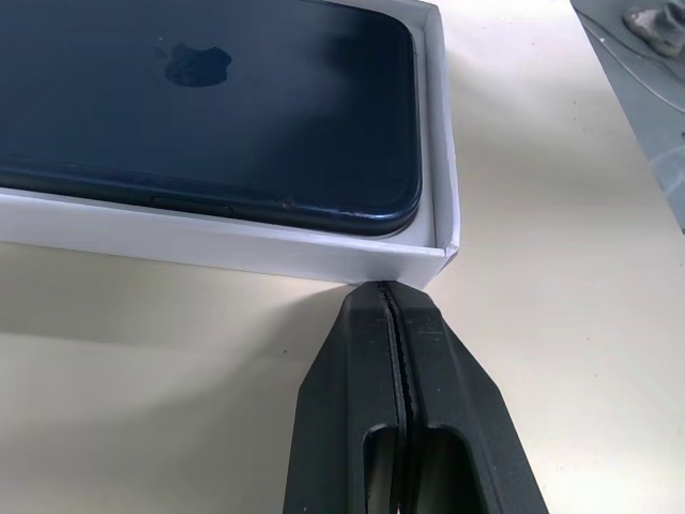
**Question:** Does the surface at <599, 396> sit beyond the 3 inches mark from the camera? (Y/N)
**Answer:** Y

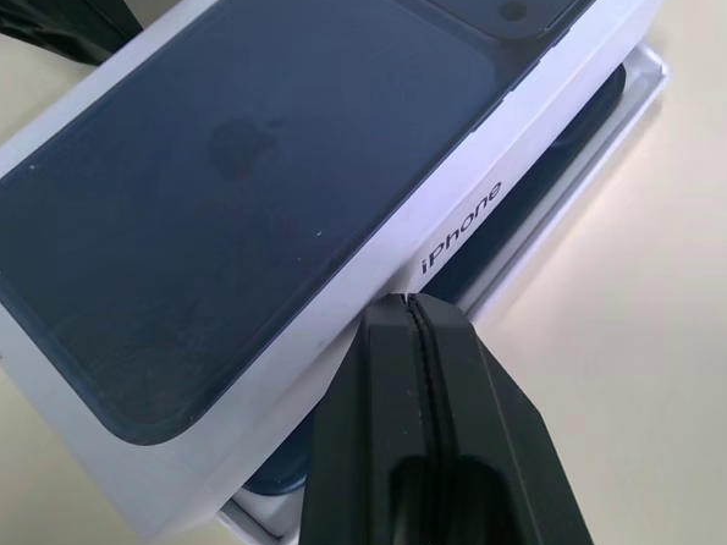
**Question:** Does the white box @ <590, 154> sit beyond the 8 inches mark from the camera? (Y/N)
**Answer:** N

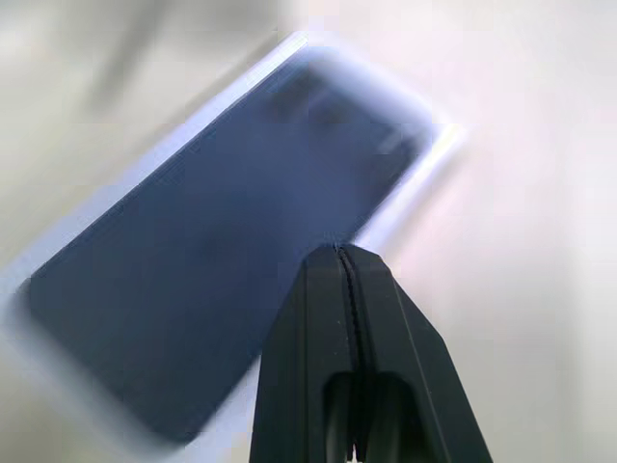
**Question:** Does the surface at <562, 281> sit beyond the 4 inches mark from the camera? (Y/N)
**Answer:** Y

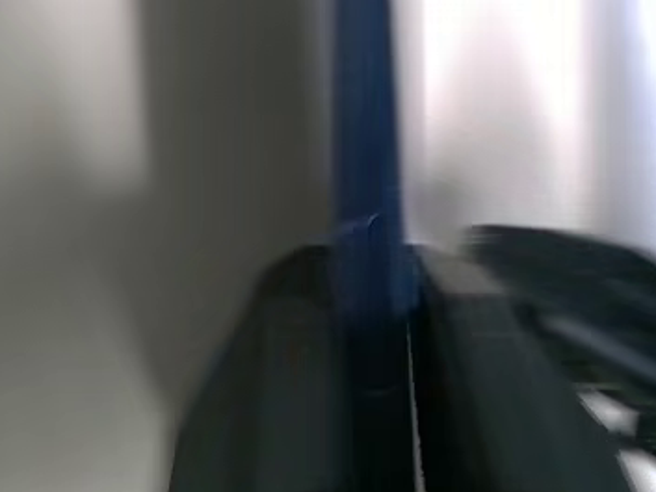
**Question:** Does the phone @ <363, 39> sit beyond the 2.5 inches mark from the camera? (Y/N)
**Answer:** Y

